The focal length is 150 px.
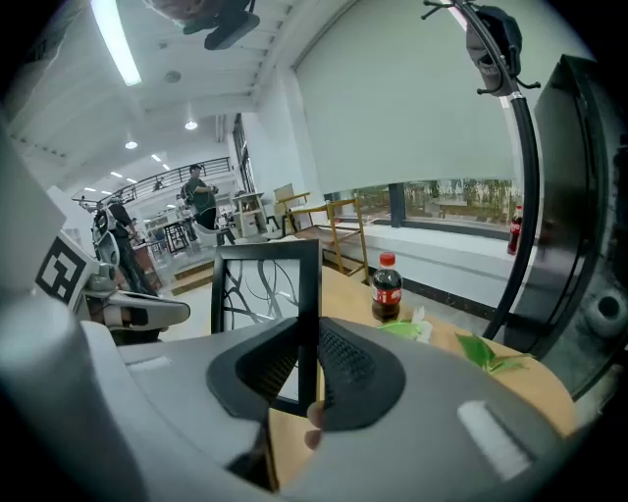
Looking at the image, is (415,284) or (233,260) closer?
(233,260)

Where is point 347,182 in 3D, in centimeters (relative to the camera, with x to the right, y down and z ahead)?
(35.4, -57.8, 130.1)

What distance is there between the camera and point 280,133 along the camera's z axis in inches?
64.32

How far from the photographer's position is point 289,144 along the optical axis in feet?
5.040

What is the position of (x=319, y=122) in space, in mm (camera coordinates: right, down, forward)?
(98, -1271, 1273)

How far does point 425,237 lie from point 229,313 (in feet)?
3.386

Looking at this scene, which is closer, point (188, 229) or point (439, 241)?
point (439, 241)

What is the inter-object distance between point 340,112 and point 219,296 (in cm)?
155.5

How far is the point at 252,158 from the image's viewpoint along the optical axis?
2.948 meters

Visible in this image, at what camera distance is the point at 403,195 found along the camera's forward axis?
98.6cm

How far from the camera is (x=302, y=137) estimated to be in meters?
1.452

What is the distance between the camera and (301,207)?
118.8cm

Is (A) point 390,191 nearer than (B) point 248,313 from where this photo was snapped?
No

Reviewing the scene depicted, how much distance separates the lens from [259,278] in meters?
0.121

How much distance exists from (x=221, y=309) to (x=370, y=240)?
108.1 centimetres

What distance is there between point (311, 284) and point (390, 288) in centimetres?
19.9

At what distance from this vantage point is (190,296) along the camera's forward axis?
1393 millimetres

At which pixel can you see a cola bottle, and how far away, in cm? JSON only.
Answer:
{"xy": [387, 286], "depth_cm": 24.2}
